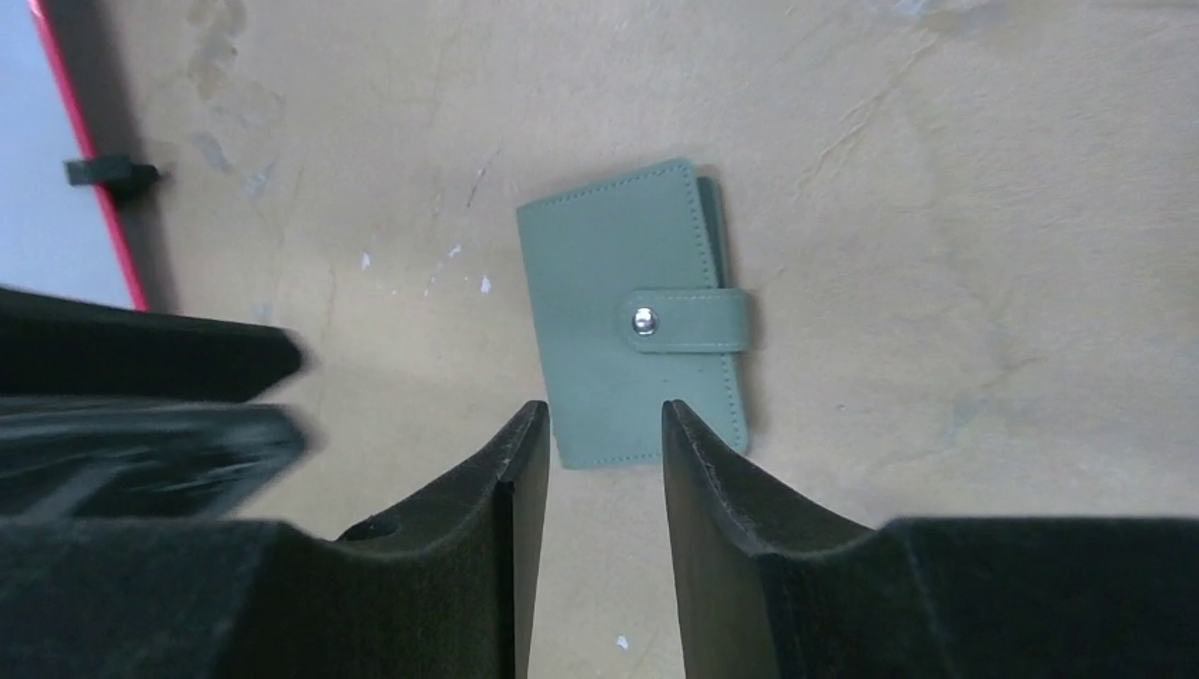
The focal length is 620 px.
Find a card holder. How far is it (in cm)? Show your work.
Position in the image: (638, 310)
Edge pixels: (617, 176), (661, 430)
Span in the image = √((661 - 617)² + (430 - 176)²) = 258 px
Actual span ≈ 9.2 cm
Distance = focal length × actual span / span in the image = 620 × 9.2 / 258 = 22.1 cm
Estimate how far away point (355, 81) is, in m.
0.282
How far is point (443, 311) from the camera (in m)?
0.279
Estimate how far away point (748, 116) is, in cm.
21.0
